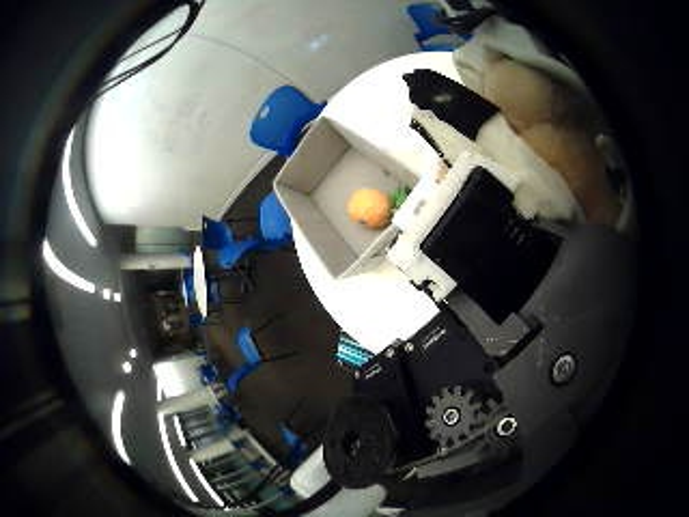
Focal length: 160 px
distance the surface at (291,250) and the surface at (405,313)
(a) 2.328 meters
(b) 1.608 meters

b

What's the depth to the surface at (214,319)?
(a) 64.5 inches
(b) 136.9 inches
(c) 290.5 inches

b

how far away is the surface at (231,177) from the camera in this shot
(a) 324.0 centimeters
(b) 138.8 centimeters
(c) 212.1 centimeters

c

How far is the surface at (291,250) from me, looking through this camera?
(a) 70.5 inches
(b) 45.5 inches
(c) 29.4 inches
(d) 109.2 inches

a

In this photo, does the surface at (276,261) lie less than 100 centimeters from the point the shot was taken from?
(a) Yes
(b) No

b

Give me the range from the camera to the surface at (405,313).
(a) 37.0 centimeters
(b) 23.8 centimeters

a

